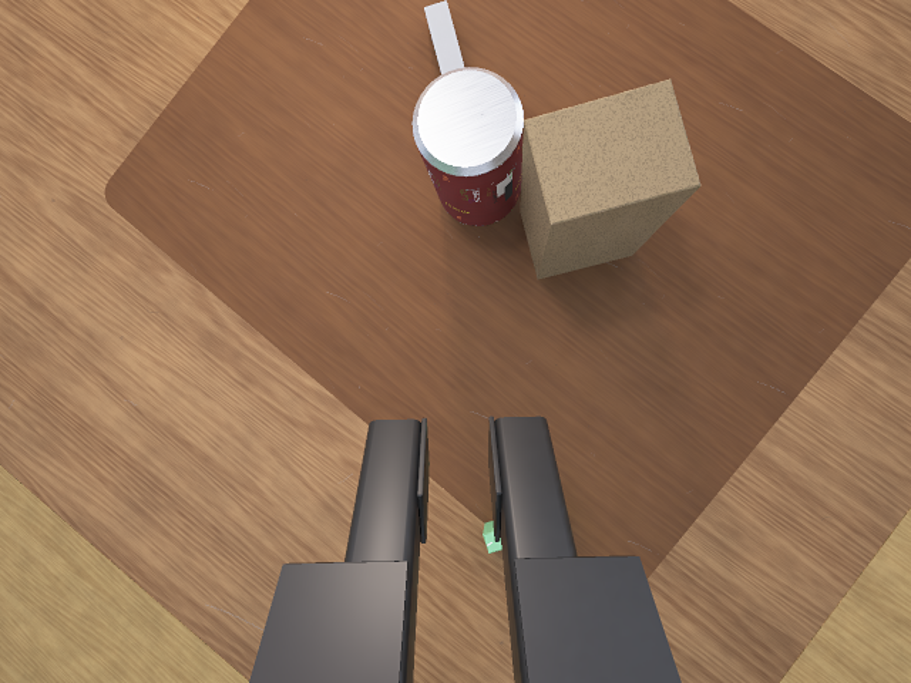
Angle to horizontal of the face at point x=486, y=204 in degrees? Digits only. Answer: 90
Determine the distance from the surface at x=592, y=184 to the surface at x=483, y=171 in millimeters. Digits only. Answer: 77
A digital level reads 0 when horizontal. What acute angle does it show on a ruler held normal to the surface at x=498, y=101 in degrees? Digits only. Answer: 90
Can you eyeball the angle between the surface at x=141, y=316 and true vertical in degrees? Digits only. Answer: 90
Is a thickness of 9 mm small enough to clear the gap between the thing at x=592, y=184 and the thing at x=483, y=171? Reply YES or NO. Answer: NO.
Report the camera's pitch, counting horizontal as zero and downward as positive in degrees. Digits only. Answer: 83
